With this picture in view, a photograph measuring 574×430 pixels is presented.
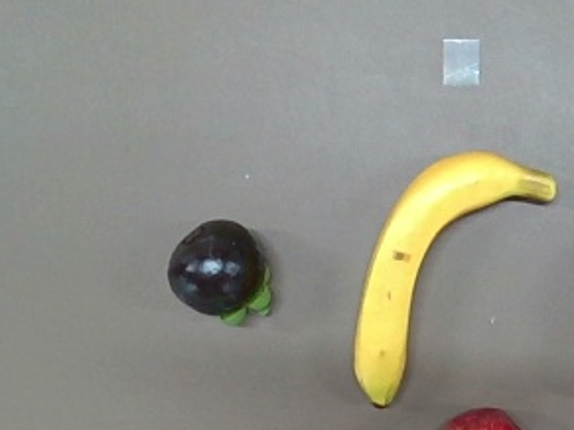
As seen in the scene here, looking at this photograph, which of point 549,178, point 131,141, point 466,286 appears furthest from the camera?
point 131,141

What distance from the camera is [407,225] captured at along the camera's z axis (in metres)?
0.479

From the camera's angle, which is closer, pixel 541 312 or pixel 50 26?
pixel 541 312

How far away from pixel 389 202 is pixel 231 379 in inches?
6.60

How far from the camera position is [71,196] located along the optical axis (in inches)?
22.42

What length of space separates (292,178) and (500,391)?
20.4cm

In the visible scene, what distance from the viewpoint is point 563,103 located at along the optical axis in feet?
1.620

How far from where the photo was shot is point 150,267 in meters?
0.558

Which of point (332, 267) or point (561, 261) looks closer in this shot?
point (561, 261)

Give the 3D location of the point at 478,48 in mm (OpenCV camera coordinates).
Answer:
(126, -109, 506)

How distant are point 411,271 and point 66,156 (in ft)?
0.831

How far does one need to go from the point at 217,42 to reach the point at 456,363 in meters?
0.269

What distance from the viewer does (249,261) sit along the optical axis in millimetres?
501

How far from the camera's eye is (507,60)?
1.647ft

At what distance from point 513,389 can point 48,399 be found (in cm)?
33.4

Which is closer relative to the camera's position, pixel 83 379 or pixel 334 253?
pixel 334 253

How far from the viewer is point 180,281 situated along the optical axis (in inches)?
19.70

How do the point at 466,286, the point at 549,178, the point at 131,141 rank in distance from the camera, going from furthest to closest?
1. the point at 131,141
2. the point at 466,286
3. the point at 549,178

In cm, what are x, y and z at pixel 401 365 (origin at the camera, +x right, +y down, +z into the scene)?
(7.5, 10.0, 49.8)

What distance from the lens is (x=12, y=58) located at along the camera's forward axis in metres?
0.577

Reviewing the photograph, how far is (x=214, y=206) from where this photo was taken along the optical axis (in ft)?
1.797

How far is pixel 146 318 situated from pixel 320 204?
0.148 meters

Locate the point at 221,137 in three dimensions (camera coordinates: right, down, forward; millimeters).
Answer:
(-41, -51, 546)
